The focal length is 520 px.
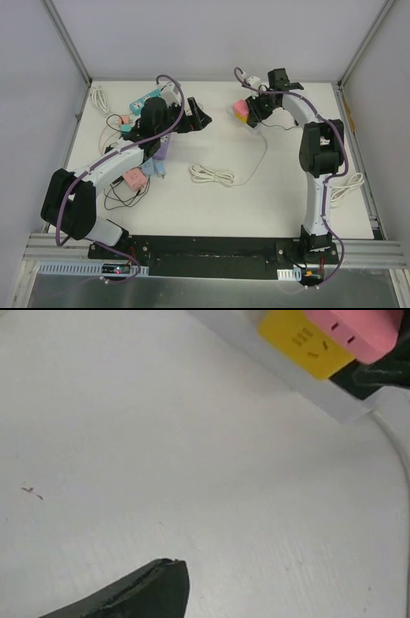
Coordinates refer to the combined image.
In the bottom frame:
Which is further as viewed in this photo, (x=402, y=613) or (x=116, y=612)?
(x=402, y=613)

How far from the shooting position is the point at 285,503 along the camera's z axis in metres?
0.387

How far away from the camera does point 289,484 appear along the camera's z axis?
1.290 ft

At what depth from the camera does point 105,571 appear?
316 mm

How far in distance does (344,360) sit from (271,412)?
3.13 inches

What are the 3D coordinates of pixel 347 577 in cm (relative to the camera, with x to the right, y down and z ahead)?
(11.1, 9.0, 39.2)

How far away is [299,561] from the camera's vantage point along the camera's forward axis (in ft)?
1.236

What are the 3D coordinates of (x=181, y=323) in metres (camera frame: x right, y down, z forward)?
(-0.014, -0.098, 0.389)

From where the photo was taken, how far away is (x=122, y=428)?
13.69 inches

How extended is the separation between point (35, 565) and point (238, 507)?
0.133 metres

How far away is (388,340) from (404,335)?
0.011 m

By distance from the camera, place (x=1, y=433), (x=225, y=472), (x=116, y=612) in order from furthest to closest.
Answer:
(x=225, y=472), (x=1, y=433), (x=116, y=612)

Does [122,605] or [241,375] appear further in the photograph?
[241,375]

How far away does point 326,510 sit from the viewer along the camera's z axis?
40.2 cm

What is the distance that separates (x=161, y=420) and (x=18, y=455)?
8.9cm

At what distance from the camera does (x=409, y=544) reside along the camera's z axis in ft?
1.412

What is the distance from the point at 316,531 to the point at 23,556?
201mm

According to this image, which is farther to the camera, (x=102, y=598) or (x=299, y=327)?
(x=299, y=327)

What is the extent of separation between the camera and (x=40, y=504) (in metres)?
0.314

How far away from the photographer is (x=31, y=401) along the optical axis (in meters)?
0.329

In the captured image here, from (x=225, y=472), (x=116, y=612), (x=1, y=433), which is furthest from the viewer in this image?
(x=225, y=472)

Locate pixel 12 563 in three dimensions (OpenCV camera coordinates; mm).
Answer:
(-98, 53, 299)

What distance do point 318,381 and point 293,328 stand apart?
2.31 inches
